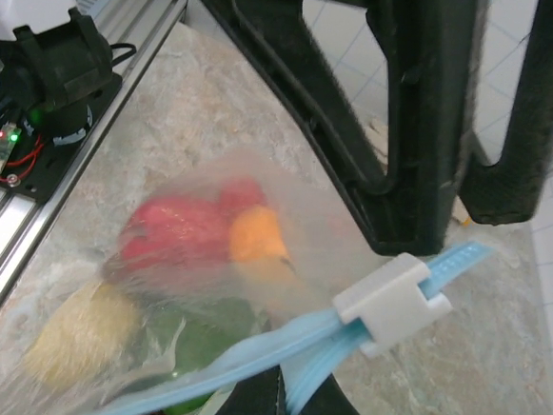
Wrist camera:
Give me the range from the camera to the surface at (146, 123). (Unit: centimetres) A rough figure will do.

48

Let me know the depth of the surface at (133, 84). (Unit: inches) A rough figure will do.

20

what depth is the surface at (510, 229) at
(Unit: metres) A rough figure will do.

0.67

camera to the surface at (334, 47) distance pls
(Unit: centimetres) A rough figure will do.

62

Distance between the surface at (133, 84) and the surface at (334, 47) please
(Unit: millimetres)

333

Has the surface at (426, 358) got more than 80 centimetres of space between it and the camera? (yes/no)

No

